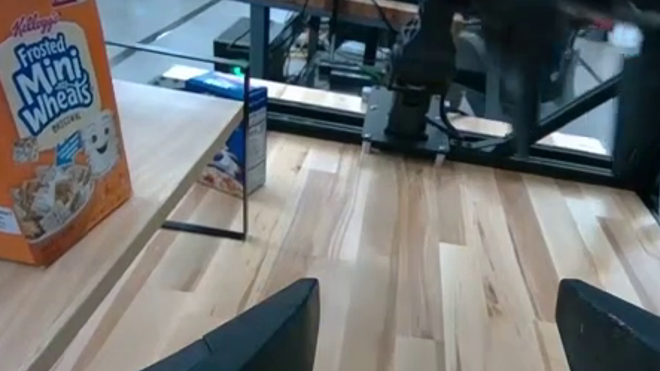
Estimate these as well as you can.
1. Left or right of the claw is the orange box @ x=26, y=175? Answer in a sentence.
From the hand's current position, the orange box @ x=26, y=175 is to the left.
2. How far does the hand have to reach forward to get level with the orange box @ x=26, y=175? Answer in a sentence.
The orange box @ x=26, y=175 lies ahead of the gripper tips, along the gripper axis, by 3.8 inches.
